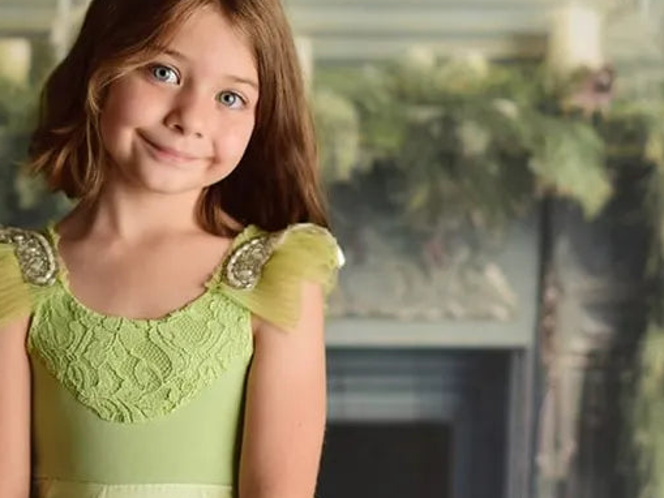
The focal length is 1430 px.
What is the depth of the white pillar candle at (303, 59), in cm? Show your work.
Edge pixels: (301, 35), (311, 85)
True size: about 7.9 cm
Size in pixels = sqrt((311 - 301)^2 + (85 - 35)^2) = 51 px
Depth = focal length * true size / size in pixels = 1430 * 7.9 / 51 = 221.5 cm
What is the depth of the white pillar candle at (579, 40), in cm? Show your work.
Edge pixels: (575, 2), (575, 69)
True size: about 10.5 cm
Size in pixels = 69 - 2 = 67 px
Depth = focal length * true size / size in pixels = 1430 * 10.5 / 67 = 224.1 cm
